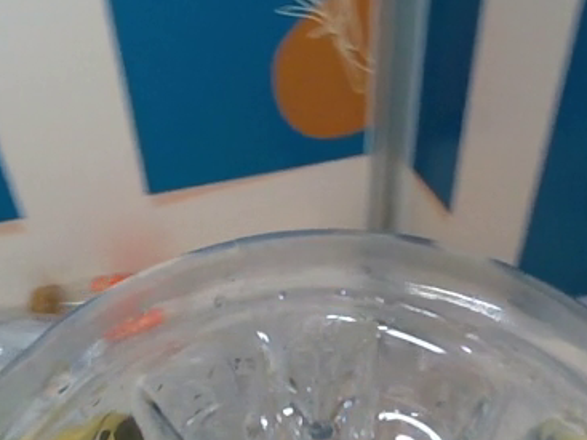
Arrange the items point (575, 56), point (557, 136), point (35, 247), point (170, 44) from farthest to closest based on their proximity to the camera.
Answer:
point (35, 247) > point (170, 44) > point (557, 136) > point (575, 56)

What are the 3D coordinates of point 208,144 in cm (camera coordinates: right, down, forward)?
(-8.8, -7.8, 66.1)

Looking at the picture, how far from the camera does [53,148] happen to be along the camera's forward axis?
24.23 inches

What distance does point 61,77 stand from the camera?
57.9 cm

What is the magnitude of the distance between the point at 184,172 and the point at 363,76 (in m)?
0.215

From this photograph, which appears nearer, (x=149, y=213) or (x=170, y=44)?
(x=170, y=44)

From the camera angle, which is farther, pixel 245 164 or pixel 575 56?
pixel 245 164

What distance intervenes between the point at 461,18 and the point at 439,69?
65 millimetres

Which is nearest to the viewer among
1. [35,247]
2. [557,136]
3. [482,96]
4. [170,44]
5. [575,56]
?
[575,56]

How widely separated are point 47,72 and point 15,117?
54 millimetres

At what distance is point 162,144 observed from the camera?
0.646 m

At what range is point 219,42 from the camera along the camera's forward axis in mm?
602

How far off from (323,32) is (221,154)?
0.165m

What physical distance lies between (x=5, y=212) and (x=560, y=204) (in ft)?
1.702

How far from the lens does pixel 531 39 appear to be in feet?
1.475

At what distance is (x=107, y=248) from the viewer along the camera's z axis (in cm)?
69.9

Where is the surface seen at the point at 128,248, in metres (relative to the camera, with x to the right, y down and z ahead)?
(-0.182, 0.032, 0.707)

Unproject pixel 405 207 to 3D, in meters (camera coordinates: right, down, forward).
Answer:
(0.132, -0.015, 0.737)

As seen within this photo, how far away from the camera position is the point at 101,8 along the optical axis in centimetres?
55.4

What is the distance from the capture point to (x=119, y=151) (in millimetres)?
637

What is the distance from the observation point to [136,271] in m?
0.727

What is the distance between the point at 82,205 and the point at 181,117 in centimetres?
14.0

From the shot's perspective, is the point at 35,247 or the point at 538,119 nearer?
the point at 538,119
